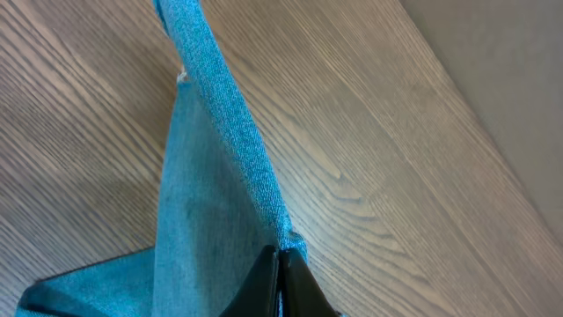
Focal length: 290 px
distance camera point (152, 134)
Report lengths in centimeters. The z-distance from the camera to point (152, 134) is 25 centimeters.
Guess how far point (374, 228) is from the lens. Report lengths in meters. In camera coordinates, point (374, 228) has a depth of 0.33 meters.
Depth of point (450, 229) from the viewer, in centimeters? The range from the camera to point (450, 229) is 39 centimeters.
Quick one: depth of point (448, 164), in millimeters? From the lens, point (448, 164) is about 401 millimeters away.
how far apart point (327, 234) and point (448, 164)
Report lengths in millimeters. The distance of point (327, 234) from point (448, 164) is about 222 millimeters.
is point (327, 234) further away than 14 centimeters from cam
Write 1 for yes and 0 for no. 1
